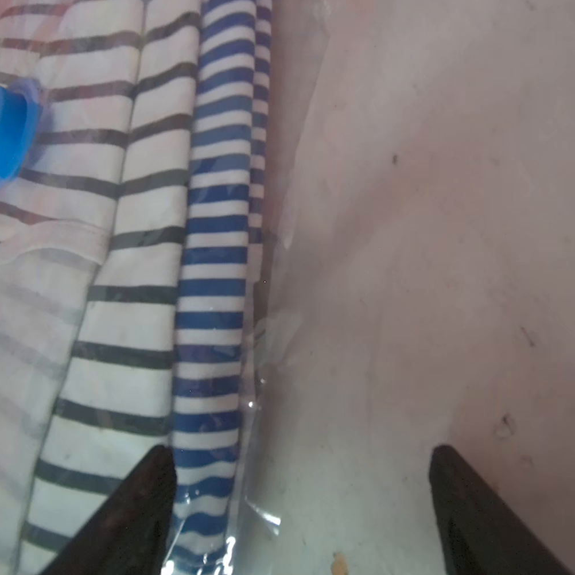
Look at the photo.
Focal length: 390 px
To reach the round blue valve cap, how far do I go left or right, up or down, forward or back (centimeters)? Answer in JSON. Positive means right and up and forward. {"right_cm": -13, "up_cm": 6, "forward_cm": 10}
